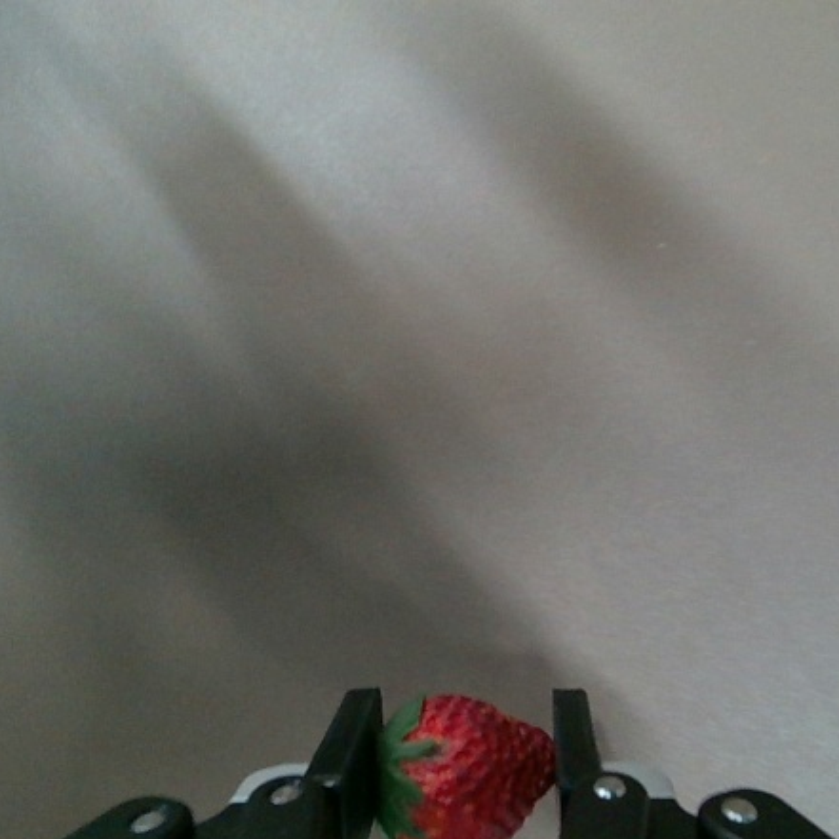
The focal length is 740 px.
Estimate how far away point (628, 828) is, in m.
0.105
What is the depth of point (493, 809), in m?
0.134
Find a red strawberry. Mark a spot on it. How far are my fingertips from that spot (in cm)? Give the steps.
Where the fingertips would meet: pixel (466, 727), depth: about 16.4 cm
Red strawberry: pixel (465, 769), depth: about 13.3 cm
Ahead = object depth - fingertip depth = 13.3 - 16.4 = -3.1 cm
Right of the fingertips: about 0.2 cm
Down from the fingertips: about -0.4 cm
Total distance = sqrt(ahead^2 + right^2 + down^2) = sqrt((-3.1)^2 + 0.2^2 + (-0.4)^2) = 3.1 cm
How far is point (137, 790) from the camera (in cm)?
17.4
